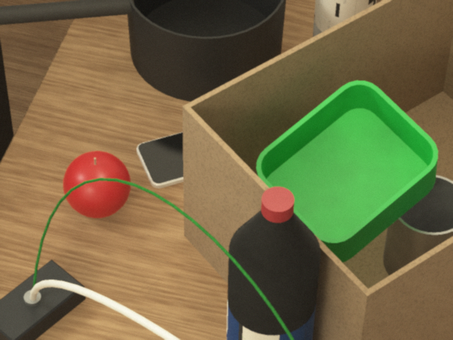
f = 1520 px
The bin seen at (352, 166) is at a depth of 5 ft.
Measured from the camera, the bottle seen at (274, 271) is 5 ft away.
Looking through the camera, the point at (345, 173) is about 5 ft away.
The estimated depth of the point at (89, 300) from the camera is 6 ft.
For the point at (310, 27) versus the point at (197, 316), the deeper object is the point at (310, 27).
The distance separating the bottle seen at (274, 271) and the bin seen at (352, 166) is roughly 1 ft.
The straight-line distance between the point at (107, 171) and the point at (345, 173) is 1 ft.
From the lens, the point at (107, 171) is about 6 ft away.
